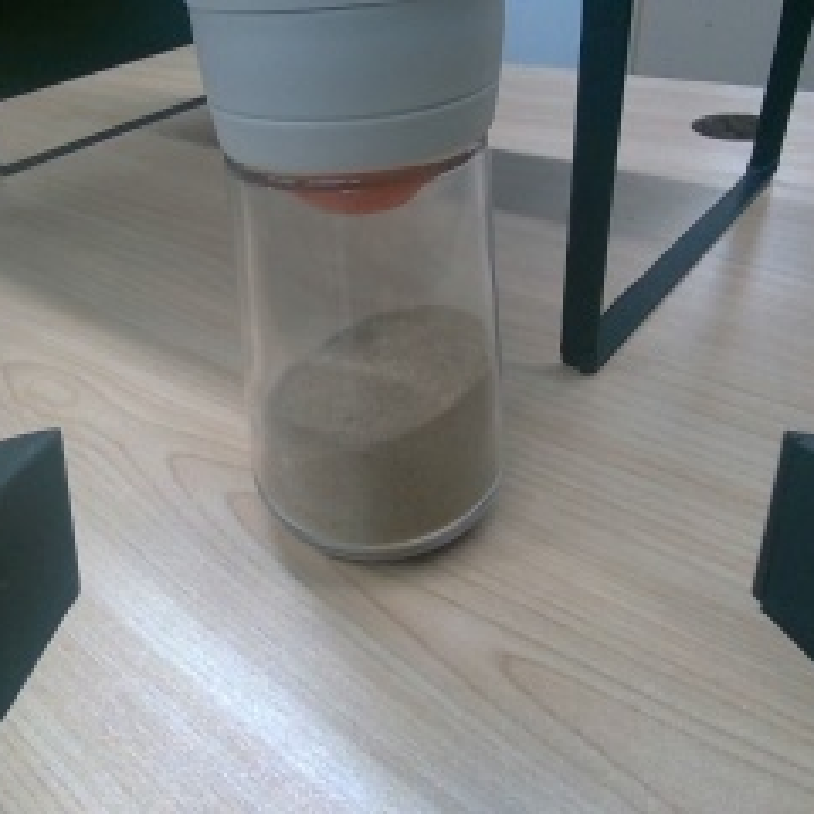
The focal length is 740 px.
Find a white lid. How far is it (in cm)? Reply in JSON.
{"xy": [351, 83], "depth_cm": 11.3}
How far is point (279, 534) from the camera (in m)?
0.187
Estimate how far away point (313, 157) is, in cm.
12.1
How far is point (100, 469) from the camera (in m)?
0.213
